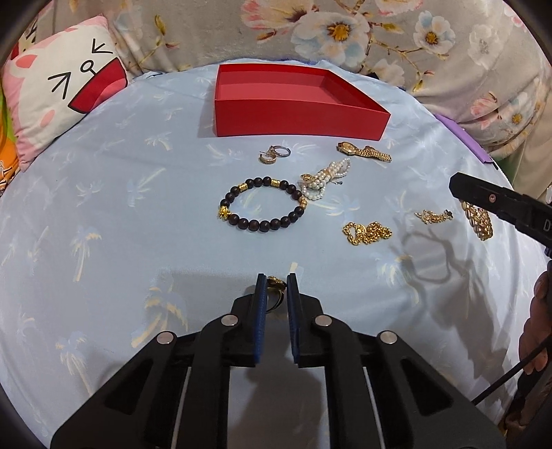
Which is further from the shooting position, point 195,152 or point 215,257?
point 195,152

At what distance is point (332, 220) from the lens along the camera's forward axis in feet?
0.568

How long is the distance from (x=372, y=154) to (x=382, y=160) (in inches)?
0.77

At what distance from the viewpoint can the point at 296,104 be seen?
22.0cm

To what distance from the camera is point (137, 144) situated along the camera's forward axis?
0.720 ft

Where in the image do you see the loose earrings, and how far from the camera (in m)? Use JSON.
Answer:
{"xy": [274, 154], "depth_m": 0.218}

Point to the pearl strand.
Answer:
(324, 178)

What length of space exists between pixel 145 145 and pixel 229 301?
0.725ft

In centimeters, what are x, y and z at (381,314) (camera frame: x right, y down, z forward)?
(7.3, 6.3, 12.5)

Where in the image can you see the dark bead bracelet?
(264, 204)

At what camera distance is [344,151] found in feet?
0.792

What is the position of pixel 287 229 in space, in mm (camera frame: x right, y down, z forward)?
(8, 4, 163)

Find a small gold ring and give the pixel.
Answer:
[276,282]

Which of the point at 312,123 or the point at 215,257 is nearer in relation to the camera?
the point at 215,257

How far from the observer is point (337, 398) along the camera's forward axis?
38mm

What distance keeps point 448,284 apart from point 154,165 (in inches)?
12.51

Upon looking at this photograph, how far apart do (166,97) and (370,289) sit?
43.3cm

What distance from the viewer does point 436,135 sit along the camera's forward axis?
0.374 metres

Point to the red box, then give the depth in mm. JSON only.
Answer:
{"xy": [297, 117], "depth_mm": 236}

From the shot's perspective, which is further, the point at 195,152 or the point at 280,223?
the point at 195,152

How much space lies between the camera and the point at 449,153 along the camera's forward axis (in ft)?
1.100

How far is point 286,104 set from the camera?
21.8 cm
